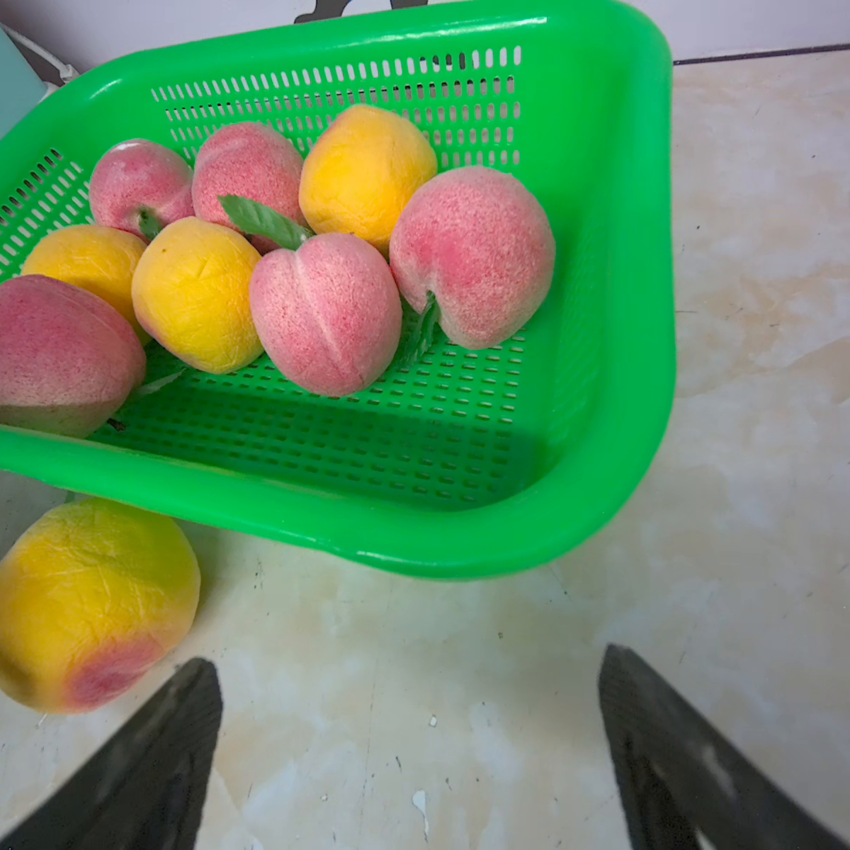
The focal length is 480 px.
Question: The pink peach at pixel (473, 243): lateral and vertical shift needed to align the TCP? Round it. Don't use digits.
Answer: Right: three centimetres; up: six centimetres.

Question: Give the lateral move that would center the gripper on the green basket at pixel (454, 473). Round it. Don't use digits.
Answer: Right: two centimetres.

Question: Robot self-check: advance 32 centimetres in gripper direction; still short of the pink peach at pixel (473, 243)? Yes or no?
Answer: No.

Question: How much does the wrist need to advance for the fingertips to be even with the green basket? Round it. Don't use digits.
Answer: Thirteen centimetres.

